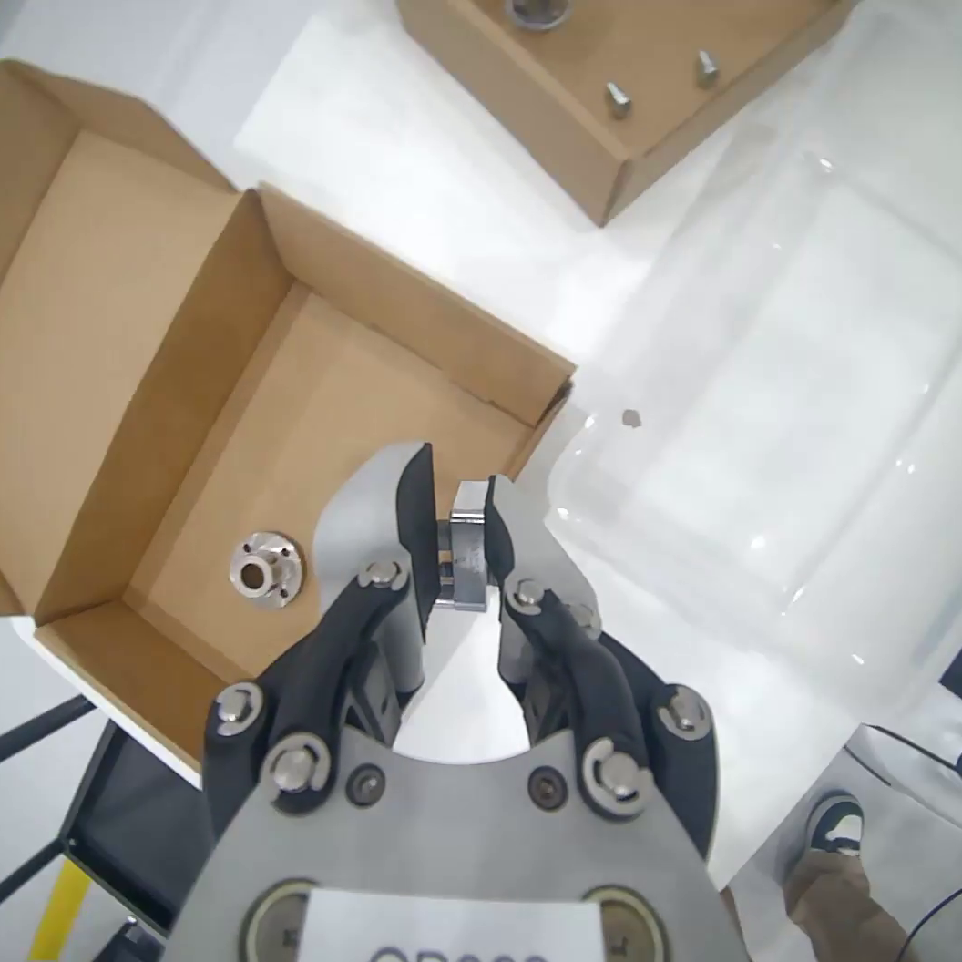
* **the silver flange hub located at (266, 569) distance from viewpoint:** 30.1 cm
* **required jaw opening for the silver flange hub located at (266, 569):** 5.5 cm
